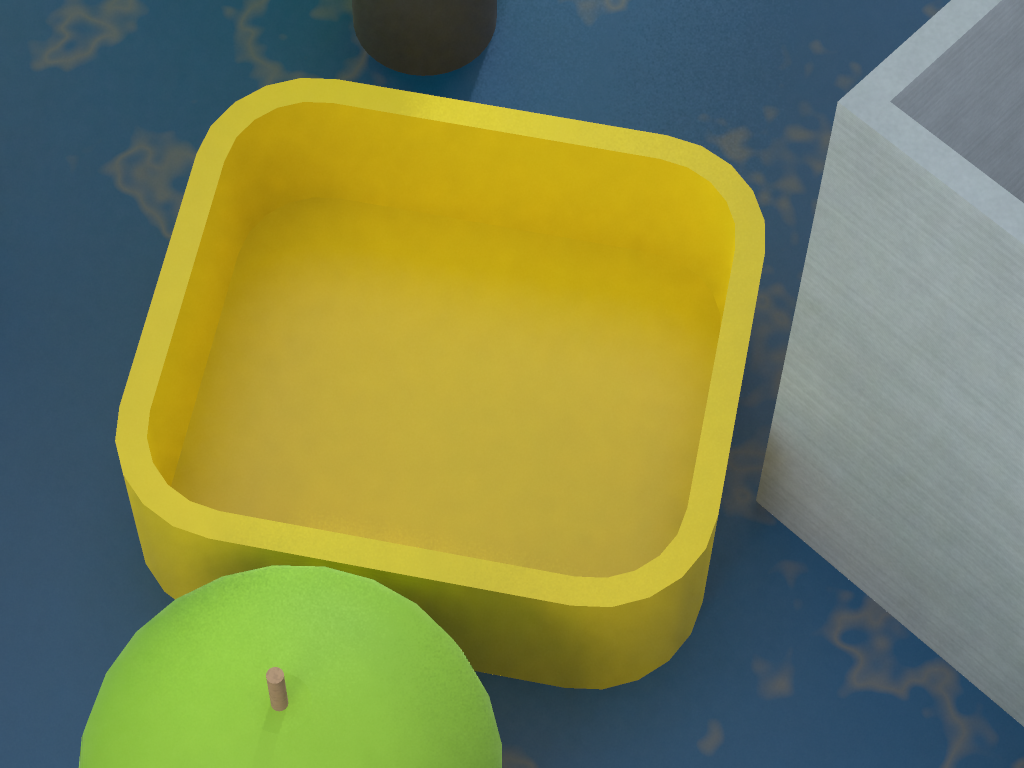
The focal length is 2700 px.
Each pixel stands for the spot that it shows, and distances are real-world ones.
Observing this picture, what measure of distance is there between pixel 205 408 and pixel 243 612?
8.3 cm

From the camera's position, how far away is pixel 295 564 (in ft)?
1.398

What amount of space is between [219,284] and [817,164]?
11.4 centimetres

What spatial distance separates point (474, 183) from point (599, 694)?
0.095 meters

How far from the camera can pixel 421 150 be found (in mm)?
472

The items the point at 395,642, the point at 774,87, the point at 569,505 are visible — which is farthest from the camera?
the point at 774,87

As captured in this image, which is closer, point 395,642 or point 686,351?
point 395,642

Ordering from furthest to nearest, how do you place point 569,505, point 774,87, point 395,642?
1. point 774,87
2. point 569,505
3. point 395,642

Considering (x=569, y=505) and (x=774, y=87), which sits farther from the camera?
(x=774, y=87)

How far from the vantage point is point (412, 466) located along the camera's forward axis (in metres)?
0.465

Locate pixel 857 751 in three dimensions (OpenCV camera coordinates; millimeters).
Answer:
(57, 60, 444)

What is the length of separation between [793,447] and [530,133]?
72 millimetres

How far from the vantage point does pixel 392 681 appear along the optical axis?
38.9cm

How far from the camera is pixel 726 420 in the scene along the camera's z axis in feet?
1.428

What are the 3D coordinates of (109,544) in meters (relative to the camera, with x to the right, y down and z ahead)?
(-0.069, 0.027, 0.460)

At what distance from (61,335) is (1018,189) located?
0.555 feet

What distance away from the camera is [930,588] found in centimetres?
43.8

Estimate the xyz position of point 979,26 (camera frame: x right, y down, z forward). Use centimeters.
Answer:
(6.4, -4.9, 36.9)

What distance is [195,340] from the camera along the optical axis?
46.1 centimetres

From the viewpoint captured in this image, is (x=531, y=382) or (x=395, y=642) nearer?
(x=395, y=642)

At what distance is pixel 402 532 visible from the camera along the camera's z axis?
459 millimetres

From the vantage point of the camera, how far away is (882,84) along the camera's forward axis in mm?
362

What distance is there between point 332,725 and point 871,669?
0.359 ft
